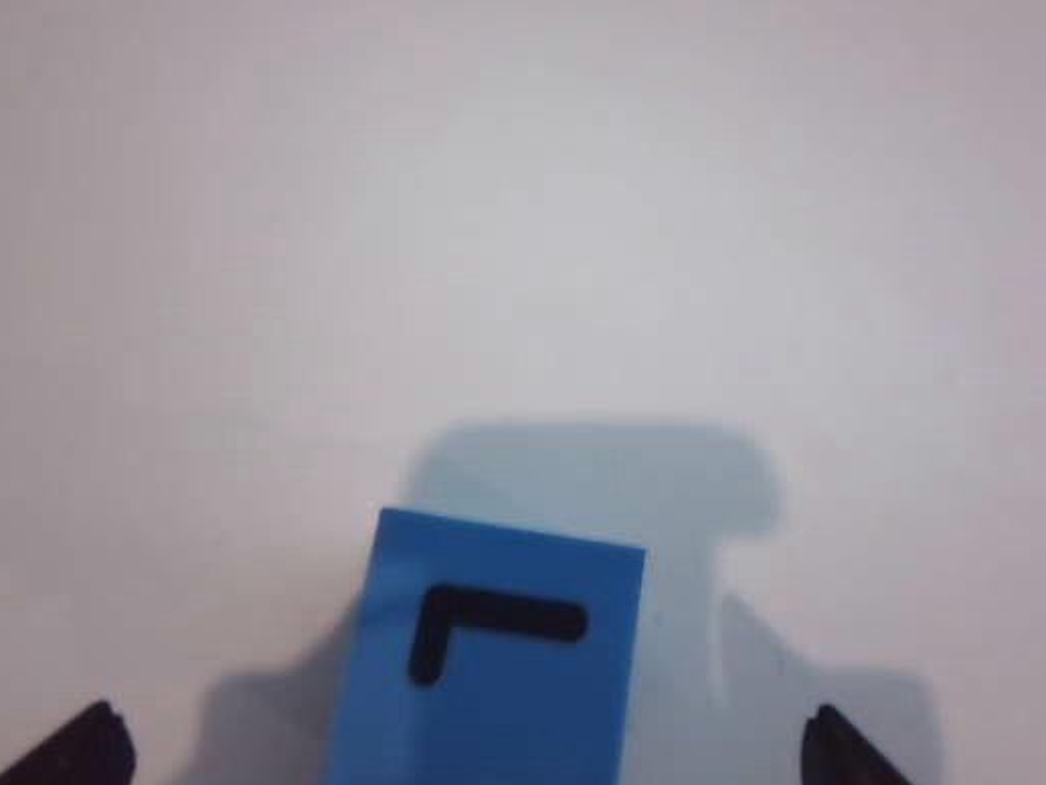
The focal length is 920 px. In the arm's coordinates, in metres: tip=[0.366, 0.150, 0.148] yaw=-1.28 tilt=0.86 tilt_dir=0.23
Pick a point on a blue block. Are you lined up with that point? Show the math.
Blue block: pixel (478, 723)
Spot straight below the gripper: (478, 714)
Gap right in the image: about 0.000 m
Gap up in the image: about -0.002 m
Image right, in the arm's axes = (cos(yaw), sin(yaw)) = (cos(-1.28), sin(-1.28)) = (0.287, -0.958)
Image up, in the arm's axes = (-sin(yaw), cos(yaw)) = (0.958, 0.287)
Move = gap right * image right + gap up * image up = 0.000 * (0.287, -0.958) + (-0.002) * (0.958, 0.287) = (-0.002, -0.001) m
New position = tip + move = (0.366, 0.150) + (-0.002, -0.001) = (0.364, 0.149) m
Length of the move = sqrt((-0.002)^2 + (-0.001)^2) = 0.002 m
Lined up (within 0.02 m)? 0.002 < 0.02, so yes
